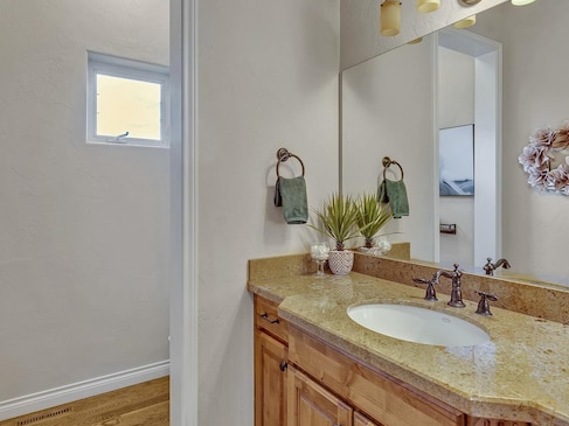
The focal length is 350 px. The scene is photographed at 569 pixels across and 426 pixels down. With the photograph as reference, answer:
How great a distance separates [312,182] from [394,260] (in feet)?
1.75

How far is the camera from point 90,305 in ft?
7.25

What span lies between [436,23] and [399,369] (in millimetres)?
1285

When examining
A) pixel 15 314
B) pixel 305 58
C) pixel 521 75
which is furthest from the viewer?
pixel 15 314

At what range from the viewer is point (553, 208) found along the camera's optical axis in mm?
1070

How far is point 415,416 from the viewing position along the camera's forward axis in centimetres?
78

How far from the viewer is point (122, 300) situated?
2.31 m

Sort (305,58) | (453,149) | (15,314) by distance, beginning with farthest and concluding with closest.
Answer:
(15,314) > (305,58) > (453,149)

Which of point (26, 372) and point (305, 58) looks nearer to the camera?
point (305, 58)

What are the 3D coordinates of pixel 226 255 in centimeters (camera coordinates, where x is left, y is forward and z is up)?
(25, 151, -18)

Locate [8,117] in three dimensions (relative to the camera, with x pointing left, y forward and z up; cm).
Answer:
(149, 190, 52)

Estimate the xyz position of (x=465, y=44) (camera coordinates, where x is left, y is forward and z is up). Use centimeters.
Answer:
(-68, 128, 63)

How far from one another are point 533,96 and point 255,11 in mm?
1157

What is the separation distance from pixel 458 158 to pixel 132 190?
6.32ft

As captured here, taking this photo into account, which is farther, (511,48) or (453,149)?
(453,149)

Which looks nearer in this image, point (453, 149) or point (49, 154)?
point (453, 149)

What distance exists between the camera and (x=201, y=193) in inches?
57.0

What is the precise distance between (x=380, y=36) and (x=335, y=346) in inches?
53.3

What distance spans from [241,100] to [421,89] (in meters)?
0.80

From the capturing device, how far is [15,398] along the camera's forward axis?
2011 millimetres

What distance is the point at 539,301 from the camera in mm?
1061

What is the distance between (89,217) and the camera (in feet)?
7.13

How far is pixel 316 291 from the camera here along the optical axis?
1388 mm
